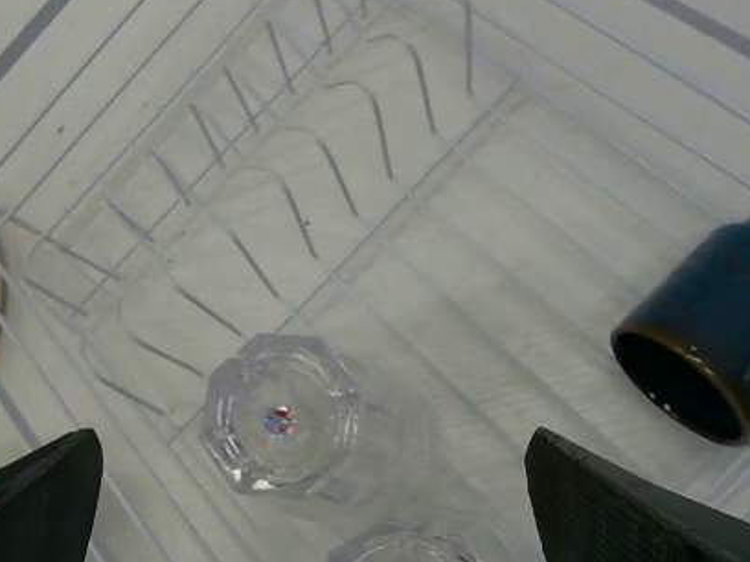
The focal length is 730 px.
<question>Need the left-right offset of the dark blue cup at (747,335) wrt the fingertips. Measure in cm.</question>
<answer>15.2cm right</answer>
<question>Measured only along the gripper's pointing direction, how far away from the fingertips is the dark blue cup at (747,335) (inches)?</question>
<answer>3.1in</answer>
